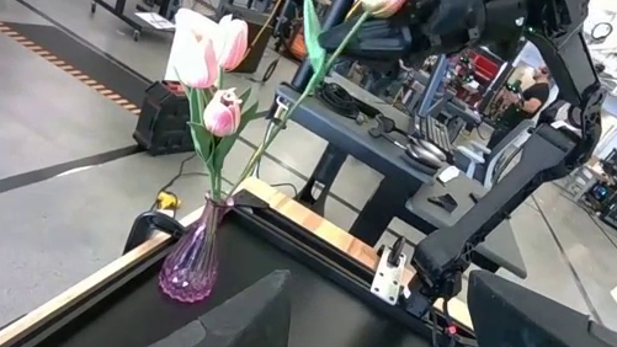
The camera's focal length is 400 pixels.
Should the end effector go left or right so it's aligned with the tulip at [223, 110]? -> Left
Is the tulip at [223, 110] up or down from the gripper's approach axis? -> Up
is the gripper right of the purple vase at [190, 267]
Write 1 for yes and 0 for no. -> 1
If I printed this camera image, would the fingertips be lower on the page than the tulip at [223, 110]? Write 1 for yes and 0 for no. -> 1
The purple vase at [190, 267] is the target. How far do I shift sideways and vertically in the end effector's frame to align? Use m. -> Left by 0.202 m; down by 0.169 m
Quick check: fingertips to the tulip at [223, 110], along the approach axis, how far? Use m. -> About 0.256 m
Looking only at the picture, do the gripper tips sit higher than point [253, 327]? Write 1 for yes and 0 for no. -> 1
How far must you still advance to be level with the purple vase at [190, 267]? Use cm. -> About 33.9 cm
